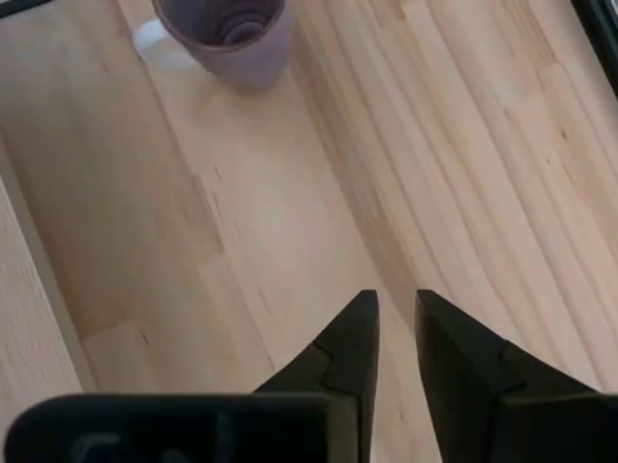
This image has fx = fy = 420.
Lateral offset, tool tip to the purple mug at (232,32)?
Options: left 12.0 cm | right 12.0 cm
left 12.0 cm
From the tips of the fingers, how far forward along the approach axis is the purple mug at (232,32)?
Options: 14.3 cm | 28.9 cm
28.9 cm
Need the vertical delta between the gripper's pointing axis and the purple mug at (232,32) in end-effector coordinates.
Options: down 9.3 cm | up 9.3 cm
up 9.3 cm
